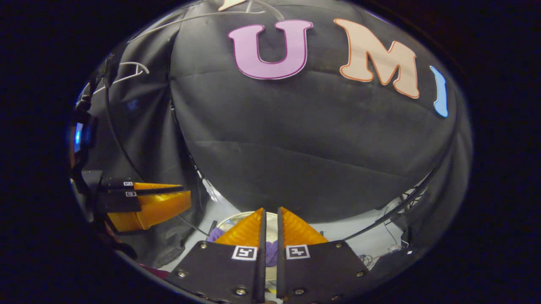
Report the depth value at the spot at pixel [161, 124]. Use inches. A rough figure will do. About 19 inches.
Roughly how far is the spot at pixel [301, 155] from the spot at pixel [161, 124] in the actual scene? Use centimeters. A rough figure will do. About 66 centimeters.
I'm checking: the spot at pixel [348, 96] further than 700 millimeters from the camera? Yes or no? No.
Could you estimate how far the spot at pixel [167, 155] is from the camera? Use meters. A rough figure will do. About 0.54 meters.
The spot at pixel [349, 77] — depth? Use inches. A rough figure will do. About 11 inches.
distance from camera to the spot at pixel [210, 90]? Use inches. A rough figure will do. About 17 inches.
